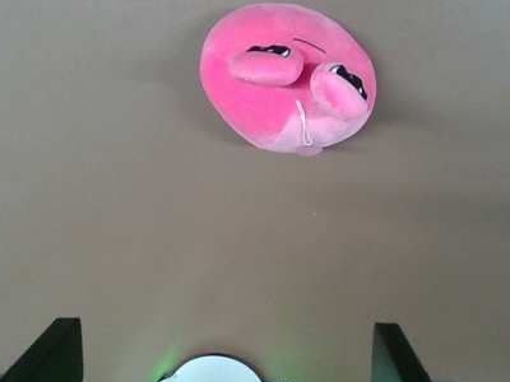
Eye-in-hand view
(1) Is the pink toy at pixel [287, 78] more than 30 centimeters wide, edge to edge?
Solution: no
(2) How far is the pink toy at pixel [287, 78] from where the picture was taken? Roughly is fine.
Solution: about 41 centimeters
